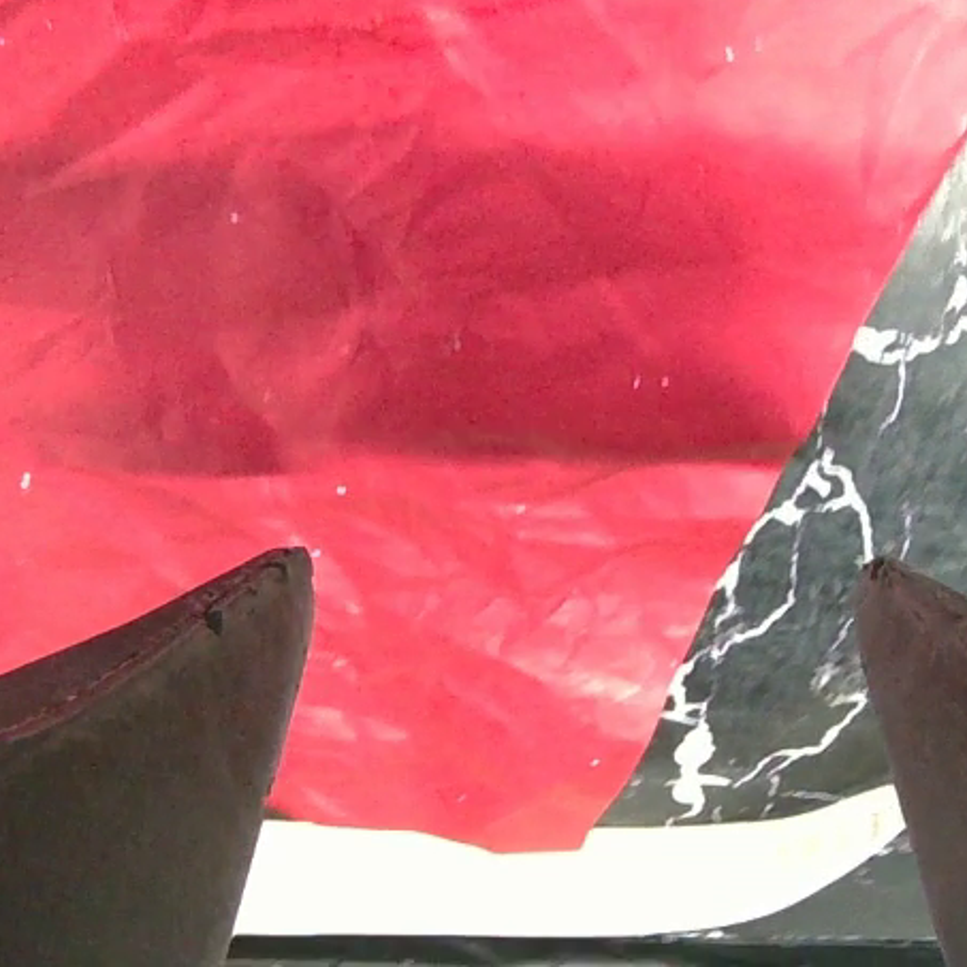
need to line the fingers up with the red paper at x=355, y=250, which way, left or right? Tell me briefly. Left, judging by the image.
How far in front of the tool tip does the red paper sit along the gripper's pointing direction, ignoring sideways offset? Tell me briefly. About 3.4 centimeters along the axis.
